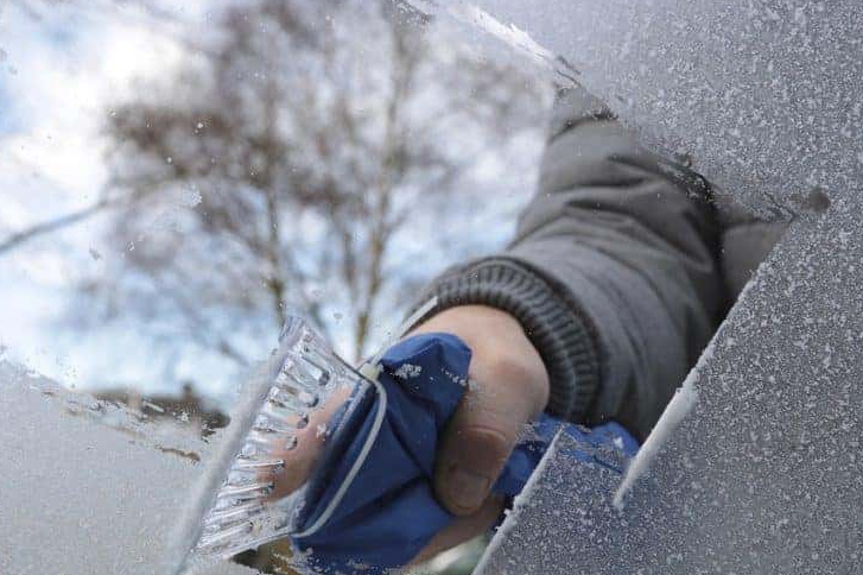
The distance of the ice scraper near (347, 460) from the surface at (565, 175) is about 17.1cm.
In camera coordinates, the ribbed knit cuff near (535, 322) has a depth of 53.5cm.
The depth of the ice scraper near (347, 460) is 49.0cm.
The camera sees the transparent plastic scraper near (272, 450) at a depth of 48.1cm.
